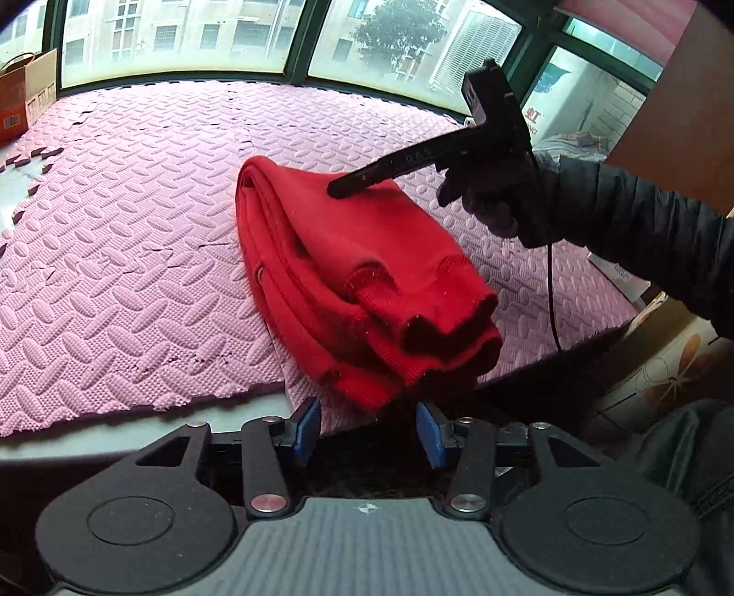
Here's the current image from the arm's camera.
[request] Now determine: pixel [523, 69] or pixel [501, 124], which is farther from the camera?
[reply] Pixel [523, 69]
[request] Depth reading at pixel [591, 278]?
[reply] 45.5 cm
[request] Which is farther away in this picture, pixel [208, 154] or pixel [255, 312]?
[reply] Pixel [208, 154]
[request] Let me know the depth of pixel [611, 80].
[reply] 77.6 cm
